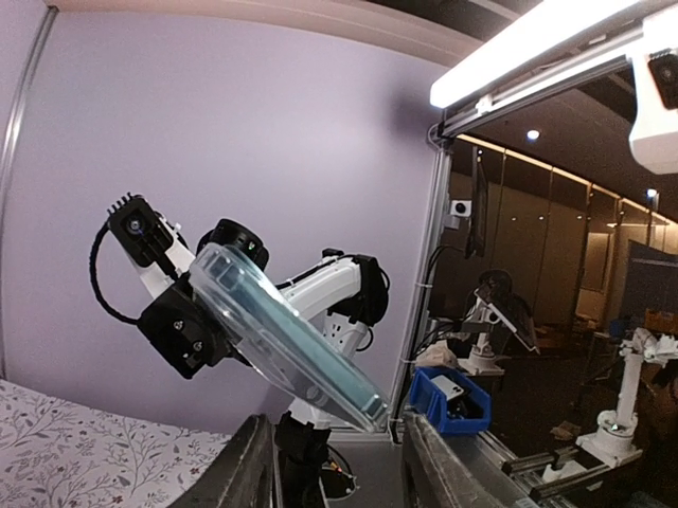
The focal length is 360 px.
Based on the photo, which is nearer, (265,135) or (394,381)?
(265,135)

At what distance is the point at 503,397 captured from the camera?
9.527 ft

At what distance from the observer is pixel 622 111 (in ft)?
7.976

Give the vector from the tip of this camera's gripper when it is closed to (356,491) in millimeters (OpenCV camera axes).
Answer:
(38, 399, 473)

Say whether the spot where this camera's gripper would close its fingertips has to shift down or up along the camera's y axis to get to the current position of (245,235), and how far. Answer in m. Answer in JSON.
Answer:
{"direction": "up", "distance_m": 0.066}

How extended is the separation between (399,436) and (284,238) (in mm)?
546

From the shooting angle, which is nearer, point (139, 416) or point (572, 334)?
point (139, 416)

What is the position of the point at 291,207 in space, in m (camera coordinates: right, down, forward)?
(-0.091, -0.085, 0.743)

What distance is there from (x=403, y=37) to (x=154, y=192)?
217.5 cm

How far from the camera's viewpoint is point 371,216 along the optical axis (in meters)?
0.777

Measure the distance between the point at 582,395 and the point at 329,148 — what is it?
3.439 m

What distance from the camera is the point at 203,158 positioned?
70.1 centimetres

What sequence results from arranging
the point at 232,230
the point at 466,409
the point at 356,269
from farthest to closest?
the point at 466,409 > the point at 356,269 > the point at 232,230

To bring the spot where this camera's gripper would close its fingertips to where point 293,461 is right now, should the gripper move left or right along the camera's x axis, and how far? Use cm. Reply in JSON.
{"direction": "left", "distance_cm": 7.1}

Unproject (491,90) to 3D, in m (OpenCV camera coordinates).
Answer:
(0.258, -0.263, 0.524)

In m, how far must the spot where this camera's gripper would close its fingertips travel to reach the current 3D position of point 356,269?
0.434

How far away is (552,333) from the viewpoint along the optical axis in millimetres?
3855

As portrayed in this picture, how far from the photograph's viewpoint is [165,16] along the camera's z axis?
65.6cm

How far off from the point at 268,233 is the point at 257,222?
0.031 m

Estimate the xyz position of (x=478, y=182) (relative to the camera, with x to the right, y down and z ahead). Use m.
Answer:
(0.289, -0.134, 0.686)

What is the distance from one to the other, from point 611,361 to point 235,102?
11.850ft

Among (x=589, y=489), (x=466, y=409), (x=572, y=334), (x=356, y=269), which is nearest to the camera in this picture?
(x=356, y=269)

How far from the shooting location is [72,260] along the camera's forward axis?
2.148ft

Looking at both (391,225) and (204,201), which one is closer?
(204,201)

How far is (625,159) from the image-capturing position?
3.058m

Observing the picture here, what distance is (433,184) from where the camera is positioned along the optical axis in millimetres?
797

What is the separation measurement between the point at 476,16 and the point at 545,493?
2749 mm
